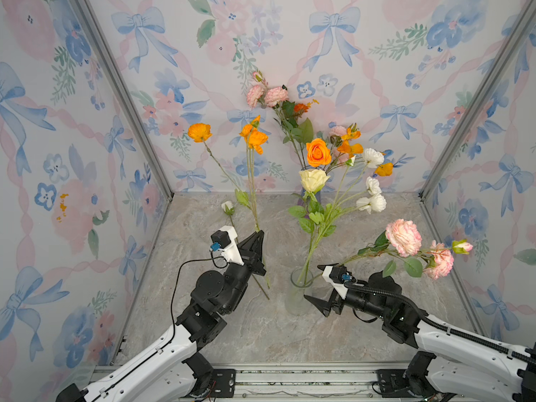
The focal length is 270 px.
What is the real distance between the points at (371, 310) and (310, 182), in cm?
34.4
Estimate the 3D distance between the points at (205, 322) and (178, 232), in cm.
63.4
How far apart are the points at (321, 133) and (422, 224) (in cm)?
57.7
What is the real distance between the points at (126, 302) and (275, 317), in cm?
53.2
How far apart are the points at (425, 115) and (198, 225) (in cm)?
97.5
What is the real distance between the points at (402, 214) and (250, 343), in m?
0.815
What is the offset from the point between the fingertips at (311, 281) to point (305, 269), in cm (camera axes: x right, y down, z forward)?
-1.4, -2.9, 1.8
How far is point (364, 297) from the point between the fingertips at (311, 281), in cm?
14.9
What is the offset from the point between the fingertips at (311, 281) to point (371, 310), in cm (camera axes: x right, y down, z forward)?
13.5, 4.9, -9.7
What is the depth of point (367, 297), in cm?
63.5
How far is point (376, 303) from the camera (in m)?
0.615
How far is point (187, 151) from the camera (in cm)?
109.7
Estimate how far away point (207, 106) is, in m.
0.953
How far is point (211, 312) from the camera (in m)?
0.522
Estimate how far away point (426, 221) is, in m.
1.158
